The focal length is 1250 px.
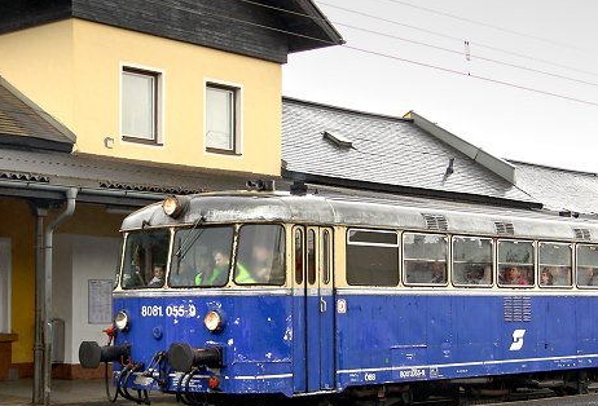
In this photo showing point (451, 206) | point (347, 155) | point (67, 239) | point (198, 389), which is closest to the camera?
point (198, 389)

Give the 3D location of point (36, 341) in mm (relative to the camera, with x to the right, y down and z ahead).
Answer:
(-3565, 1894, 16957)

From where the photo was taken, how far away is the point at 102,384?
20.3 metres

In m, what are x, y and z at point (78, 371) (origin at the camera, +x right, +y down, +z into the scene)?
(-3.71, 2.84, 21.02)

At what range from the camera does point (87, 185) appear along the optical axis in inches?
681

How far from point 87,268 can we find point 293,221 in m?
7.66

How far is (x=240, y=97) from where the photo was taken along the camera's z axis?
2282cm

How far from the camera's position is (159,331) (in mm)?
14611

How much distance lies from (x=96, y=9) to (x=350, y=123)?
36.9 ft

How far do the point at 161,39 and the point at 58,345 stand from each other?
5482 millimetres

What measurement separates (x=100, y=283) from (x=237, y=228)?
7.48m

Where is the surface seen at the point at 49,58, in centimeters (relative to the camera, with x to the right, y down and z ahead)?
(-410, -237, 2043)

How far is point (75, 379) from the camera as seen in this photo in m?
20.9

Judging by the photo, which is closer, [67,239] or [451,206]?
[451,206]

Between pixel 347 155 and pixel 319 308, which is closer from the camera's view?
pixel 319 308

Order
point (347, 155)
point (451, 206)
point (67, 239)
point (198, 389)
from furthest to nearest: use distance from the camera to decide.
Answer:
point (347, 155) > point (67, 239) > point (451, 206) > point (198, 389)

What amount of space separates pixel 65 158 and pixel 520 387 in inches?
307

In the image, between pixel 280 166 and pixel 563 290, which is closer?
pixel 563 290

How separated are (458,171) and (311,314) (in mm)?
16598

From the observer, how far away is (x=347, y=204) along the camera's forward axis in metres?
14.9

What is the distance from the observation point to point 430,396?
17.7 metres

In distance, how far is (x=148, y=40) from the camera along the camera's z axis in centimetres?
2115

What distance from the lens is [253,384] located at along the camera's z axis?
13.9 m
